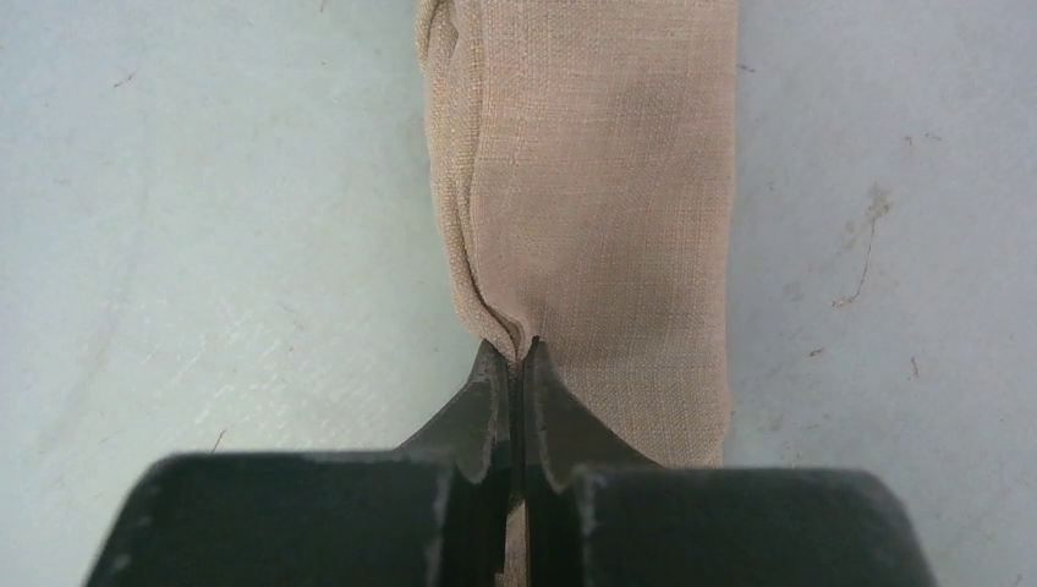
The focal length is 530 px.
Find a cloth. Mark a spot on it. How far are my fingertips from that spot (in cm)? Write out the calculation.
Where the fingertips would meet: at (517, 353), depth ≈ 14.9 cm
Cloth: at (581, 86), depth ≈ 13.9 cm
Forward = object depth − fingertip depth = 13.9 − 14.9 = -1.0 cm
Right of the fingertips ≈ 1.7 cm
Down from the fingertips ≈ -7.2 cm
Total distance = √(forward² + right² + down²) = √((-1.0)² + 1.7² + (-7.2)²) = 7.5 cm
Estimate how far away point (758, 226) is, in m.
0.166
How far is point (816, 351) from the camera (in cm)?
17.1
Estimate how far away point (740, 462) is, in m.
0.168
